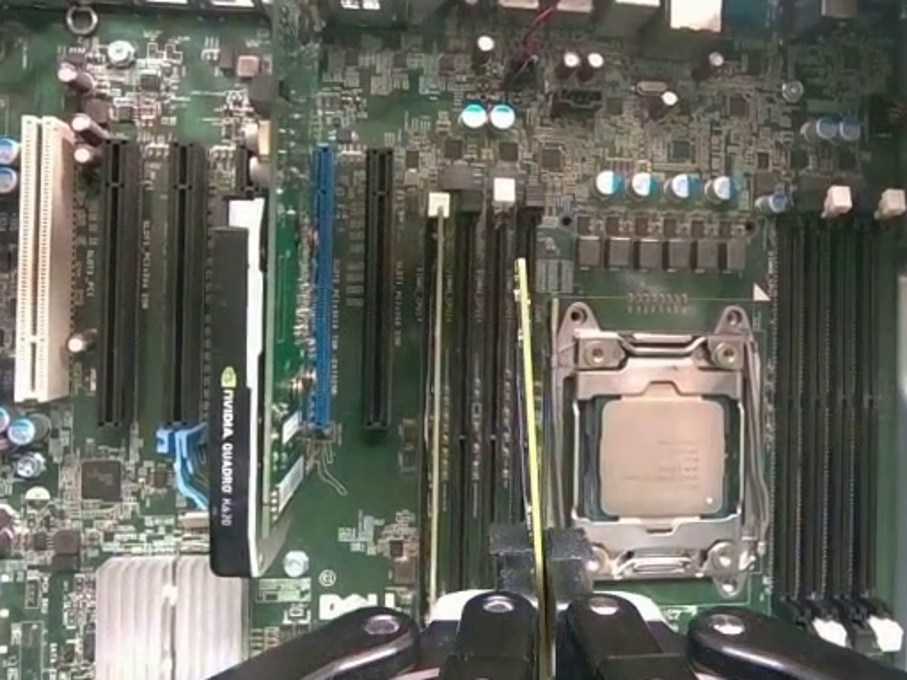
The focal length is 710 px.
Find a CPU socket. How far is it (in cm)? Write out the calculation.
Location: (659, 474)
Endpoints: (655, 577), (662, 334)
Size in the image = √((662 − 655)² + (577 − 334)²) = 243 px
Physical size ≈ 8.3 cm
Depth = focal length × physical size / size in the image = 710 × 8.3 / 243 = 24.3 cm
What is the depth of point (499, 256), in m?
0.235
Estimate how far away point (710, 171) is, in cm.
24.8
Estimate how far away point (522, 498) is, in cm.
23.6
